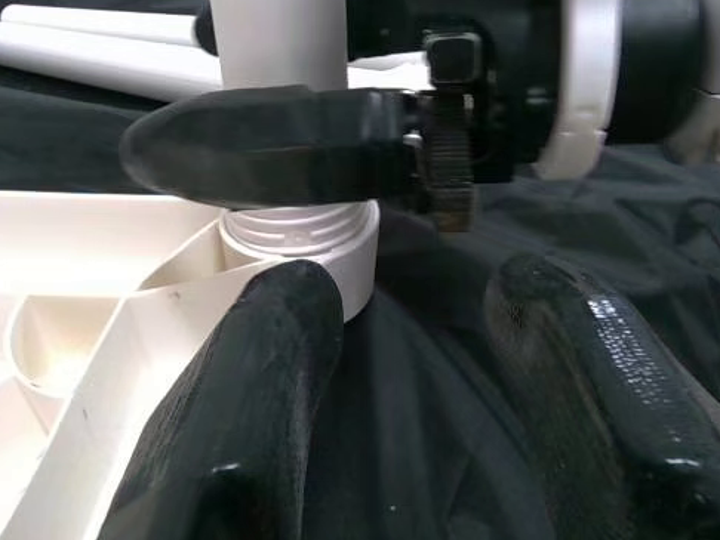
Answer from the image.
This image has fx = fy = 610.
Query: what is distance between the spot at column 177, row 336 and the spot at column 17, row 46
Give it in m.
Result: 0.319 metres
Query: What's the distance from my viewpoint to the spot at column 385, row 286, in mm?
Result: 250 millimetres
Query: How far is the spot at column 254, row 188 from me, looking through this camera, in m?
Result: 0.142 metres
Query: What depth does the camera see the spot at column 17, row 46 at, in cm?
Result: 38.8 centimetres
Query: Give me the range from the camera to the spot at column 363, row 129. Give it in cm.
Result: 13.5 centimetres
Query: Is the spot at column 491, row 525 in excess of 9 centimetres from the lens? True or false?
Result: True
